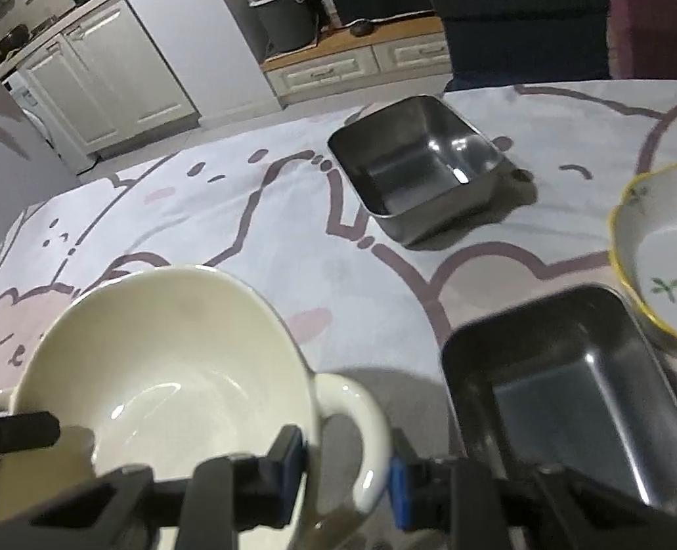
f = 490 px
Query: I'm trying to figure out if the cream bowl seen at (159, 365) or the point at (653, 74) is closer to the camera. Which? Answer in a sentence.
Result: Checking the cream bowl seen at (159, 365) against the point at (653, 74), the one with less depth is the cream bowl seen at (159, 365).
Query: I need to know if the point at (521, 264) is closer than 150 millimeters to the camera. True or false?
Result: false
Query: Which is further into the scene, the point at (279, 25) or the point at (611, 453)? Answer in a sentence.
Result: Between the point at (279, 25) and the point at (611, 453), the object deeper in the scene is the point at (279, 25).
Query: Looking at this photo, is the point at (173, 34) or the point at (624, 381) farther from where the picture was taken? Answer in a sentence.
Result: Given the point at (173, 34) and the point at (624, 381), the farther one from the lens is the point at (173, 34).
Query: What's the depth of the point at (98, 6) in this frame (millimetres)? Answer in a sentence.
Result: Relative to the camera, the point at (98, 6) sits at a depth of 1879 millimeters.
